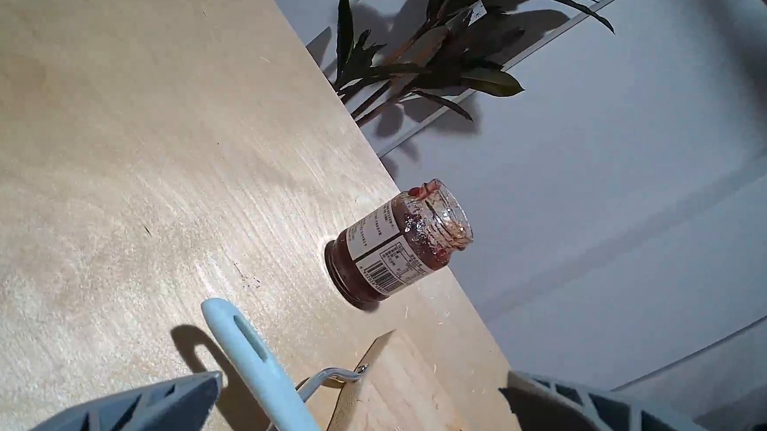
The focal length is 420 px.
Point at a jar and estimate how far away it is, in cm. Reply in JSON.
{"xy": [403, 241], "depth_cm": 26.8}
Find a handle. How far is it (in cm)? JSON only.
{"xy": [275, 392], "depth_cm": 16.1}
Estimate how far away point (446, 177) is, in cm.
178.1
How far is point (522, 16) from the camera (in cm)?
135.0
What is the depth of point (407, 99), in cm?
154.9
